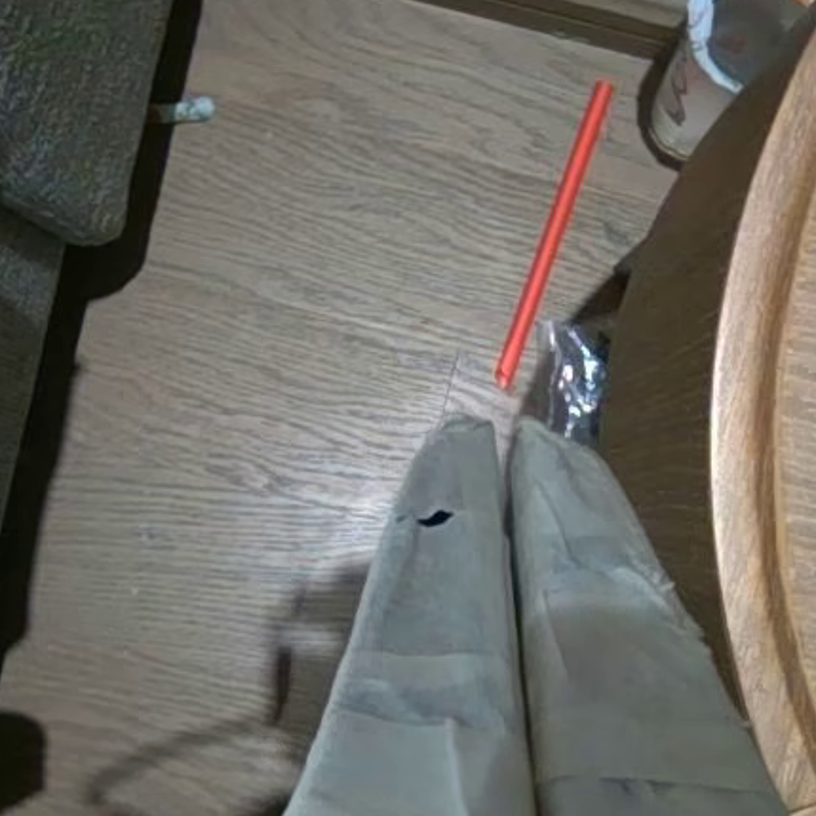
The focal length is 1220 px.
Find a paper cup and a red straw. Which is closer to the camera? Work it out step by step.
Paper cup: at (733, 29), depth ≈ 71.5 cm
Red straw: at (556, 231), depth ≈ 90.6 cm
Comparison: 71.5 < 90.6
Closer: paper cup
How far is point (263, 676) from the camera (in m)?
0.905
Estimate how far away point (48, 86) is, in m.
0.575
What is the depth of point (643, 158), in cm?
90.7
